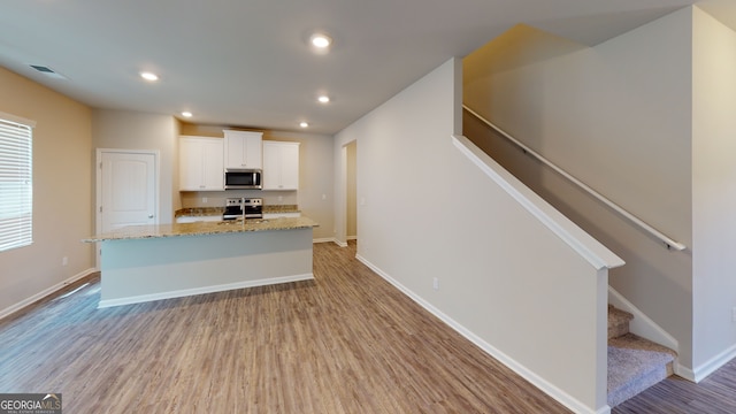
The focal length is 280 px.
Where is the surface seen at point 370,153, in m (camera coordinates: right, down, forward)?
(0.05, -0.89, 4.61)

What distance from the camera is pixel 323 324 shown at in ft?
9.32

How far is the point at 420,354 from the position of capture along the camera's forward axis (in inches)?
91.9

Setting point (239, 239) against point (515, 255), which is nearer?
point (515, 255)

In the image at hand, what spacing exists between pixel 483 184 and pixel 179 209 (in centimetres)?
552

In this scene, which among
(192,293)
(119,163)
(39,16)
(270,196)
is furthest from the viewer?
(270,196)

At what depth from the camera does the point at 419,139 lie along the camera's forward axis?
129 inches

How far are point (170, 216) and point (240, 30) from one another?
3988mm

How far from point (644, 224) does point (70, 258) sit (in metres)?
6.81

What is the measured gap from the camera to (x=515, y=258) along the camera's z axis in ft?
6.98

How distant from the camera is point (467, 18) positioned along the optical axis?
208 cm

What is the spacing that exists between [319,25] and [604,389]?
315 centimetres

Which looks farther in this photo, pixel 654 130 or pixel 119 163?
pixel 119 163

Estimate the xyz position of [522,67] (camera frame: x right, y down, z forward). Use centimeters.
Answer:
(176, -159, 314)

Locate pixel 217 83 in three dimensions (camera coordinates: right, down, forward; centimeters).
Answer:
(-183, -151, 336)

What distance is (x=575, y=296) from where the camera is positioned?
1742mm

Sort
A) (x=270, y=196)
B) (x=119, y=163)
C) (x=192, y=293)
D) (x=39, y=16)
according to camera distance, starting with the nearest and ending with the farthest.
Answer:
(x=39, y=16) → (x=192, y=293) → (x=119, y=163) → (x=270, y=196)

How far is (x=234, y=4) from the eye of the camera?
1.90 metres

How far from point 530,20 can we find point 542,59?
1040 mm

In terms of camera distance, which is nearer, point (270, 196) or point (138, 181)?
point (138, 181)

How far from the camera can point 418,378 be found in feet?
6.68

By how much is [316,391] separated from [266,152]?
16.4 feet

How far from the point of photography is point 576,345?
1743mm
